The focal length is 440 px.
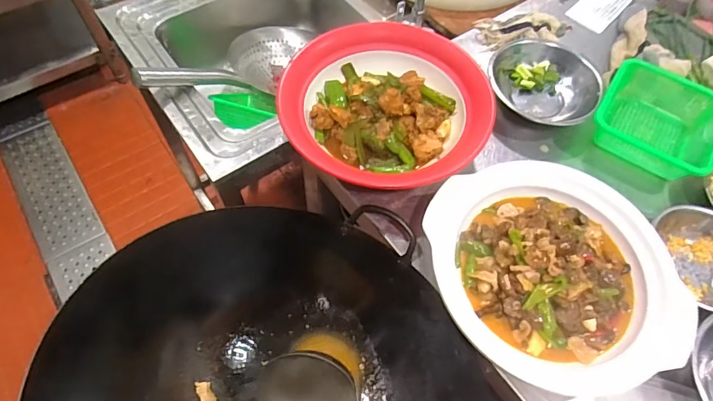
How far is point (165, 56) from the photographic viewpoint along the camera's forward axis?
2.818 feet

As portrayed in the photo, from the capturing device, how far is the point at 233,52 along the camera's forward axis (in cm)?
100.9

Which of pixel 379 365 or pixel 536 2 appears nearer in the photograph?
pixel 379 365

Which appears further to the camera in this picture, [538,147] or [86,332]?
[538,147]

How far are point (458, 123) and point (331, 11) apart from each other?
0.581 metres

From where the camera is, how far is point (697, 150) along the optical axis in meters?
0.684

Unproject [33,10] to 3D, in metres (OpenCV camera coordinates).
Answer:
(-1.282, -0.755, 1.739)

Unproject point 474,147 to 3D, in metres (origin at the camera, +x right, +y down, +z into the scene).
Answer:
(0.158, -0.071, 0.586)

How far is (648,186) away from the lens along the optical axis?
0.677 m

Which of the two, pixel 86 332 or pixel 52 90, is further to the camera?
pixel 52 90

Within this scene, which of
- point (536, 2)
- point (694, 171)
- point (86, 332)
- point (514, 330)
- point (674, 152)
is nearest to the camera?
point (86, 332)

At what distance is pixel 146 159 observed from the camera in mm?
1650

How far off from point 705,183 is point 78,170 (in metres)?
1.853

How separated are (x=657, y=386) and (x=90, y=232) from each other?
161.5 cm

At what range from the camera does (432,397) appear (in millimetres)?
524

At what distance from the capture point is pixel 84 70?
1.880 meters

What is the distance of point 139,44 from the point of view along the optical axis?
0.872 meters

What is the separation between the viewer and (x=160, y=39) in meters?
0.923

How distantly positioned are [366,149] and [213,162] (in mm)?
259

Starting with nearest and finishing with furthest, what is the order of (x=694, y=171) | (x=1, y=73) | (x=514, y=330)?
1. (x=514, y=330)
2. (x=694, y=171)
3. (x=1, y=73)

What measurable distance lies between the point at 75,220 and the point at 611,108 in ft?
5.361

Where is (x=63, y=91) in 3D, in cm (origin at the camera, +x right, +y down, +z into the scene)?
(-123.7, -45.9, 184.9)

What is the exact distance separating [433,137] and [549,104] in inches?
10.11
